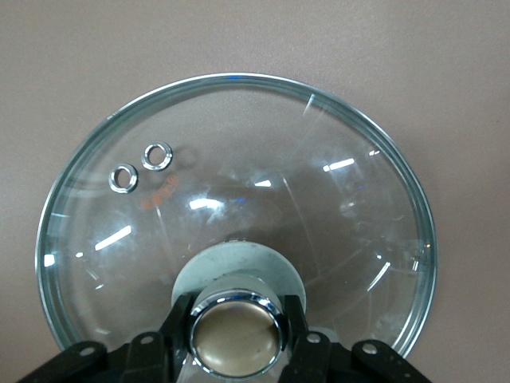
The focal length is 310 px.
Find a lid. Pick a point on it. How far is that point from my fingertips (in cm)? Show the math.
Where the fingertips would meet: at (238, 311), depth ≈ 16.4 cm
Lid: at (213, 159), depth ≈ 18.4 cm
Forward = object depth − fingertip depth = 18.4 − 16.4 = 2.0 cm
Right of the fingertips ≈ -1.6 cm
Down from the fingertips ≈ -8.3 cm
Straight-line distance = √(forward² + right² + down²) = √(2.0² + (-1.6)² + (-8.3)²) = 8.7 cm
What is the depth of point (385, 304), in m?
0.20
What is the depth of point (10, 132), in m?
0.18
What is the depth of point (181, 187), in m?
0.19
